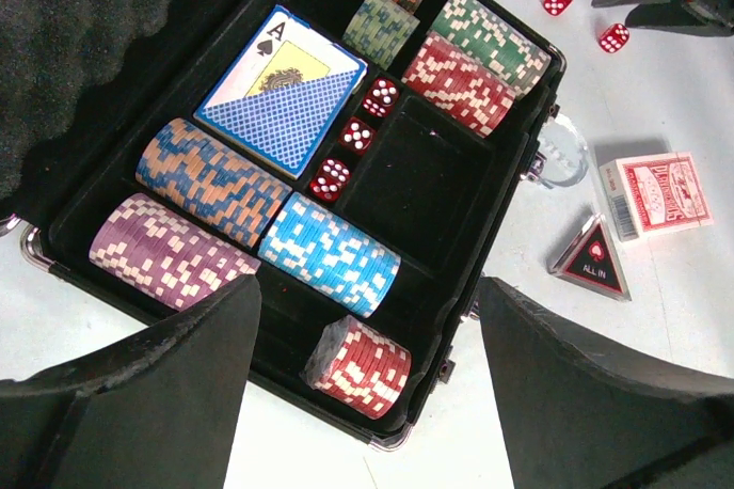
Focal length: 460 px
From the fingertips, the distance to the black-red triangle at pixel (593, 265) comes to 25.6 centimeters.
Along where the gripper points, the separation between its tips and the red rectangular card deck at pixel (653, 189) is 17.7 centimeters.
For the fingers to line up with the red rectangular card deck at pixel (653, 189), the hand should shift 22.9 centimeters right.
